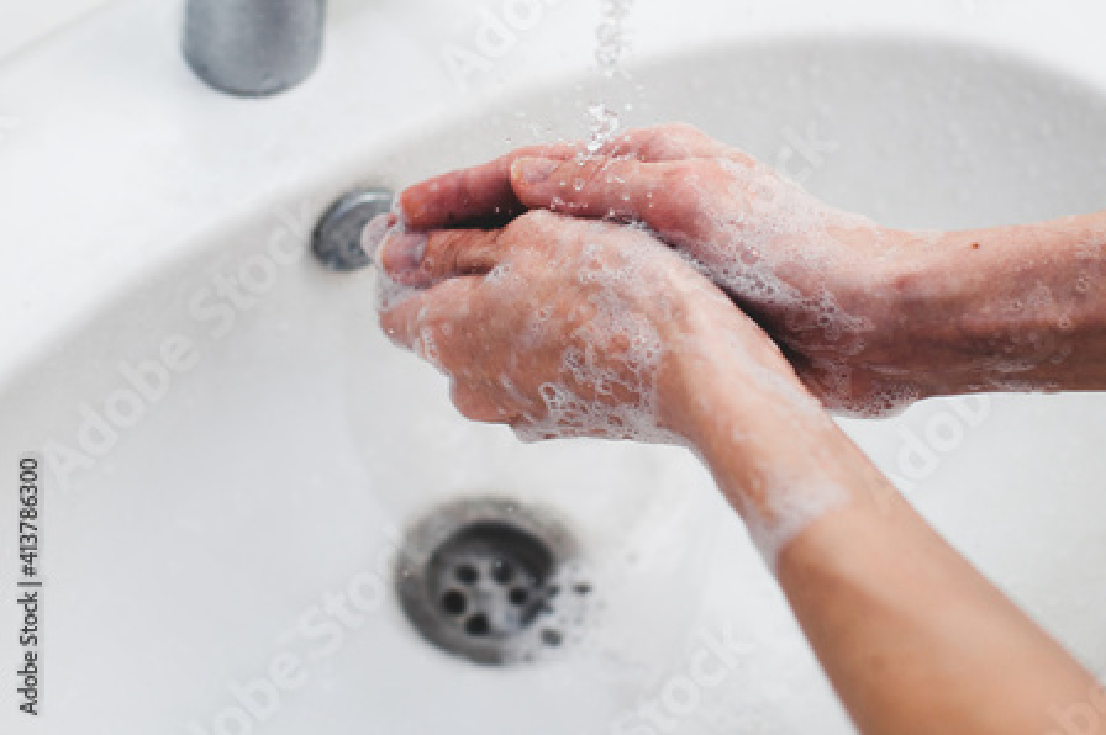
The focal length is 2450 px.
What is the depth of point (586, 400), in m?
0.809
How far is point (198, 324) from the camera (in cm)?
86.5
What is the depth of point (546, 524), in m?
0.917
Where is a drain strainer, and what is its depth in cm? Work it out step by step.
Location: (492, 580)
Edge pixels: (398, 561), (583, 600)
Size in pixels = √((583 − 398)² + (600 − 561)²) = 189 px
True size ≈ 6.9 cm
Depth = focal length × true size ÷ size in pixels = 2450 × 6.9 ÷ 189 = 89.4 cm
